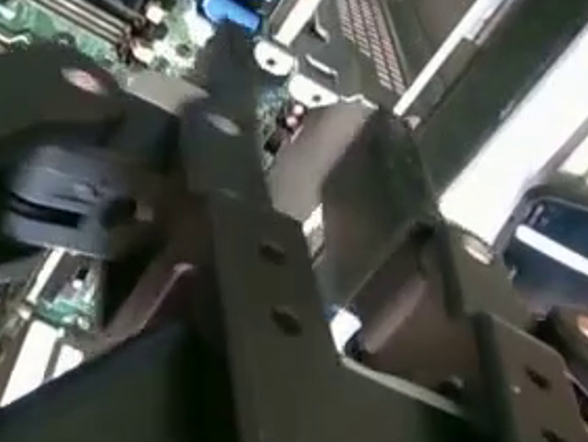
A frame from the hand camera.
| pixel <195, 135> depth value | 10.9 centimeters |
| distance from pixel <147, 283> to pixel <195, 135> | 2.1 centimeters |
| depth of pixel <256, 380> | 7.4 centimeters |
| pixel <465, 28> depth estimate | 23.2 centimeters |
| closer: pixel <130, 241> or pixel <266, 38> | pixel <130, 241> |
